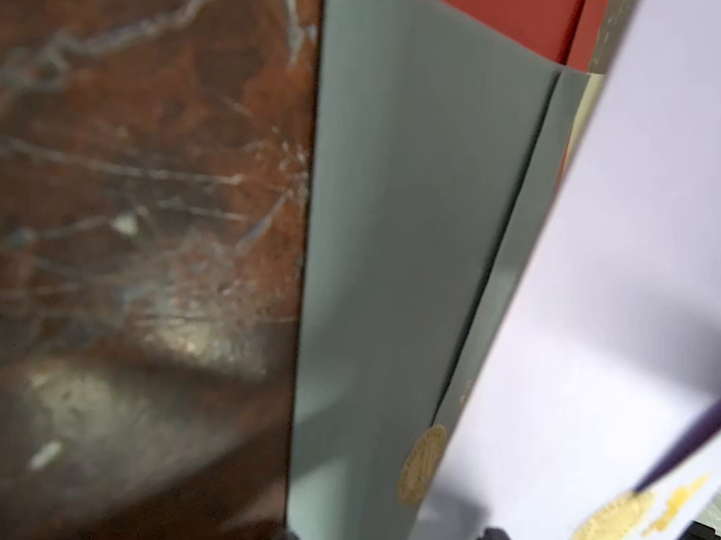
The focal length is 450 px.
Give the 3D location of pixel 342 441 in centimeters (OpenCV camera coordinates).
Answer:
(-0.4, 3.5, 9.7)

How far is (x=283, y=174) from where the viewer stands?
68mm

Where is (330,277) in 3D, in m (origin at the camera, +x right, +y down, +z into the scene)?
(-0.005, 0.001, 0.081)

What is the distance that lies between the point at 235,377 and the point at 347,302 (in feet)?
0.081

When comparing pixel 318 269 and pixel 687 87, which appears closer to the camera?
pixel 687 87

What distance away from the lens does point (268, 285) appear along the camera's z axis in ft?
0.235

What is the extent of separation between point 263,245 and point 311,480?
0.051m

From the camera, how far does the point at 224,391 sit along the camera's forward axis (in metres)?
0.070

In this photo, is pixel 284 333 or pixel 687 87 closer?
pixel 687 87

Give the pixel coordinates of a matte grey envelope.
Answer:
(392, 211)

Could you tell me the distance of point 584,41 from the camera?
14.8 cm

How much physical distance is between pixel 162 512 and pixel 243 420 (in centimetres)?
1.6

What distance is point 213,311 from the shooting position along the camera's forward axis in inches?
2.55

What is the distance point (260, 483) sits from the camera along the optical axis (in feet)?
0.272

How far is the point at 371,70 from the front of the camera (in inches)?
2.97

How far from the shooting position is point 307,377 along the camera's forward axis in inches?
3.32

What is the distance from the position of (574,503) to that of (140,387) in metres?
0.101

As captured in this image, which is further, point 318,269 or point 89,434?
point 318,269
